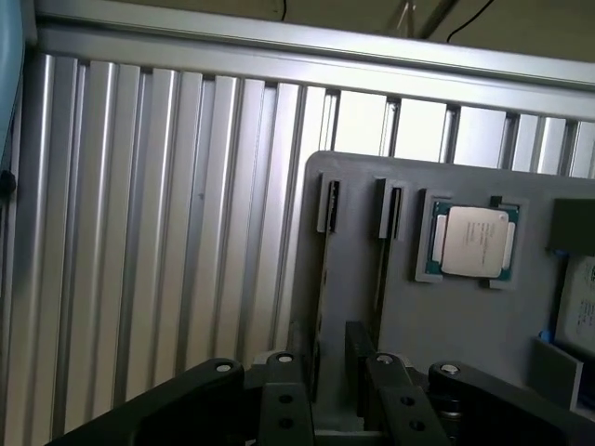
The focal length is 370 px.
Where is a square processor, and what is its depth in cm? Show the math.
Pixel: (471, 241)
Edges: (430, 237), (513, 244)
Apparent span = sqrt((513 - 430)^2 + (244 - 237)^2) = 83 px
True span ≈ 5.1 cm
Distance = focal length * true span / apparent span = 370 * 5.1 / 83 = 22.7 cm
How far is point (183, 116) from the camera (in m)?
0.24
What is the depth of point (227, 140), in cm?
23.9
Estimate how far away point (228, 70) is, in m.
0.23
